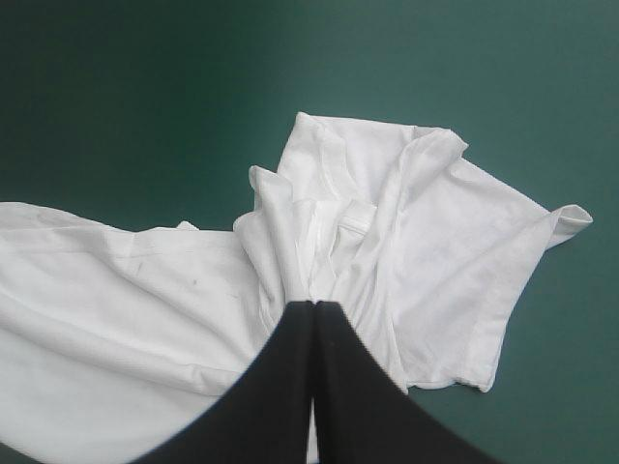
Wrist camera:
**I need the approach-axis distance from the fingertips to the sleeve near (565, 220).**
Close to 26.2 centimeters.

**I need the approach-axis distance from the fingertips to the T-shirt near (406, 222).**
Close to 28.0 centimeters.

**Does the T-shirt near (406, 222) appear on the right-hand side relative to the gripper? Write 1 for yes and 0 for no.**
1

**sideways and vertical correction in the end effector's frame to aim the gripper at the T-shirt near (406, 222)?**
It's 8.3 centimeters to the right and 8.4 centimeters down in the gripper's frame.

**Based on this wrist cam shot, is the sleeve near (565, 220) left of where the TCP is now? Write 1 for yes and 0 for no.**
0

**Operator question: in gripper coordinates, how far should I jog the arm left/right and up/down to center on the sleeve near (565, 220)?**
To center the sleeve near (565, 220) on the tool axis, the gripper moves 20.7 centimeters to the right and 7.4 centimeters down.

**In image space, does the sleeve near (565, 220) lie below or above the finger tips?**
In the shot, the sleeve near (565, 220) is above the finger tips.

